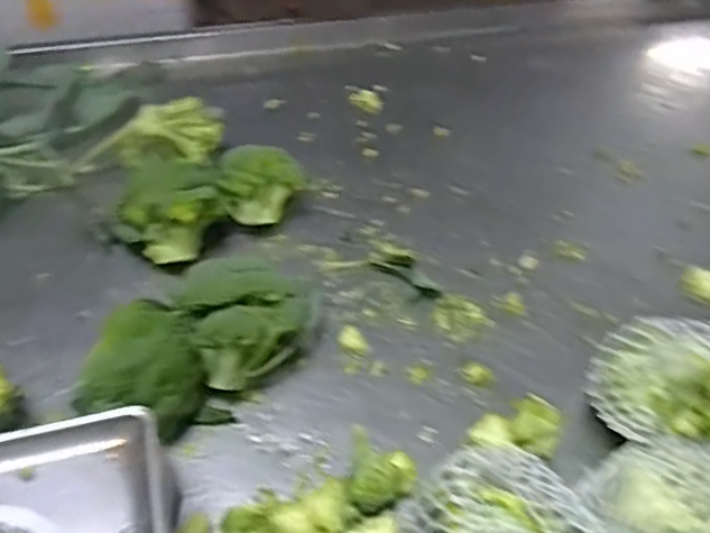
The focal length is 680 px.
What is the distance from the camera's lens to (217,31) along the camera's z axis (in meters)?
1.010

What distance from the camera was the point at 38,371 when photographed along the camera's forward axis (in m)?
0.660

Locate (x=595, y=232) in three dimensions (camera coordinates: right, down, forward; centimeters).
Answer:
(28.4, -4.2, 82.8)

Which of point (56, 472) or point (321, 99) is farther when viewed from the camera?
point (321, 99)

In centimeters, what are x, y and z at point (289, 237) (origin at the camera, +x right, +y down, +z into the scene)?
(-7.6, -3.4, 77.7)

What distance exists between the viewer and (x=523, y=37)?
106.9 centimetres

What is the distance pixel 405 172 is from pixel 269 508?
441 millimetres

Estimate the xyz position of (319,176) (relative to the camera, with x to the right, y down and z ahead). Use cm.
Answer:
(-4.5, -11.1, 82.4)

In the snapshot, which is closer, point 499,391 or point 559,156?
point 499,391

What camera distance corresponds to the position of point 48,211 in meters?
0.759

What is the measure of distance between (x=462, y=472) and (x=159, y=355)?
0.257 metres

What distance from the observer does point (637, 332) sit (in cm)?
63.7

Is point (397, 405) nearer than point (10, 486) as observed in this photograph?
No

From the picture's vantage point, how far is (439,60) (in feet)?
3.290

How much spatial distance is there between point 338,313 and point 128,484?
28.6 cm

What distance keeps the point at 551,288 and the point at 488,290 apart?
7.3 cm

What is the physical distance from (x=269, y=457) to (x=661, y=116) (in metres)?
0.721

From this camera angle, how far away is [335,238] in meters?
0.784

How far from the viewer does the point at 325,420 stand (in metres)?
0.641

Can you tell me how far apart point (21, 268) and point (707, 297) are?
0.731 meters

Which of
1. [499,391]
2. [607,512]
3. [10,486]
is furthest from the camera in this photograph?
[499,391]

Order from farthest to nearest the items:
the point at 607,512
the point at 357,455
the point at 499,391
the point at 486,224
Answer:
the point at 486,224 → the point at 499,391 → the point at 357,455 → the point at 607,512

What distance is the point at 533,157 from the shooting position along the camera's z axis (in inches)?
33.62
